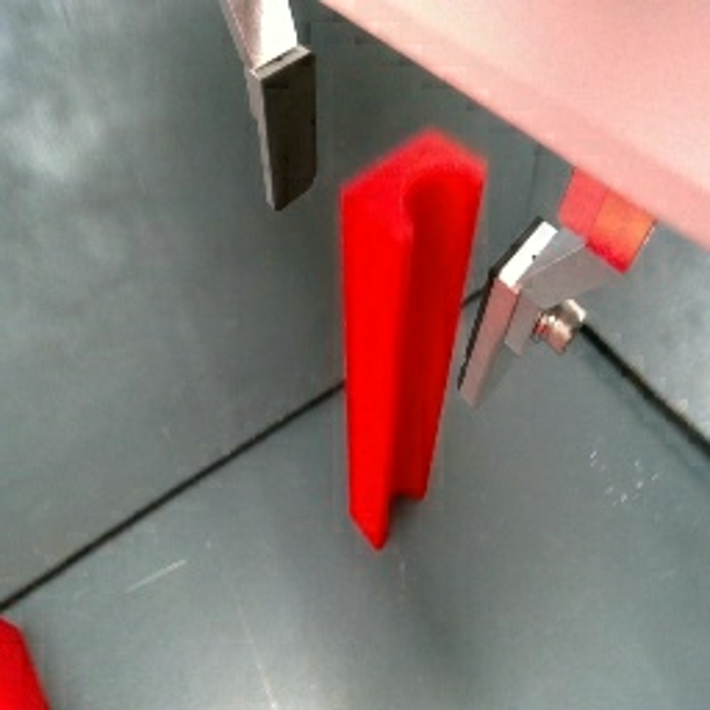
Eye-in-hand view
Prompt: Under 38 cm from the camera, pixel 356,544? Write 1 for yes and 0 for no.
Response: 1

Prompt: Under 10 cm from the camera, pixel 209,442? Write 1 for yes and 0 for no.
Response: 0

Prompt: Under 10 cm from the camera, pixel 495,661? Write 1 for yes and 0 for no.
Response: 0

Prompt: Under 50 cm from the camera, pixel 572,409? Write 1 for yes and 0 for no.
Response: 1

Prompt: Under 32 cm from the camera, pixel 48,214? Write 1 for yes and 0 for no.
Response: 1

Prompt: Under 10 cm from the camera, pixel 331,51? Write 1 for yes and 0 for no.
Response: 0

